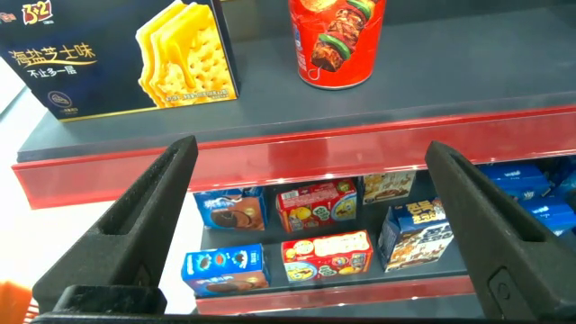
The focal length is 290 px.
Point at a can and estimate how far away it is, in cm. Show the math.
Pixel: (337, 25)
Opposite edges: (295, 44), (377, 44)
Span in the image = 377 - 295 = 82 px
Actual span: about 6.3 cm
Depth = focal length * actual span / span in the image = 290 * 6.3 / 82 = 22.3 cm
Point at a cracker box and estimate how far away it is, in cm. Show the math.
Pixel: (322, 256)
Opposite edges: (284, 263), (372, 250)
Span in the image = sqrt((372 - 284)^2 + (263 - 250)^2) = 89 px
Actual span: about 14.2 cm
Depth = focal length * actual span / span in the image = 290 * 14.2 / 89 = 46.3 cm
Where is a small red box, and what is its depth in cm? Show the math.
Pixel: (319, 205)
Opposite edges: (279, 214), (355, 196)
Span in the image = sqrt((355 - 279)^2 + (214 - 196)^2) = 78 px
Actual span: about 14.2 cm
Depth = focal length * actual span / span in the image = 290 * 14.2 / 78 = 52.8 cm
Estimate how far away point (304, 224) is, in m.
0.566
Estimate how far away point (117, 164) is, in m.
0.233
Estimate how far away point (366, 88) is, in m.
0.246
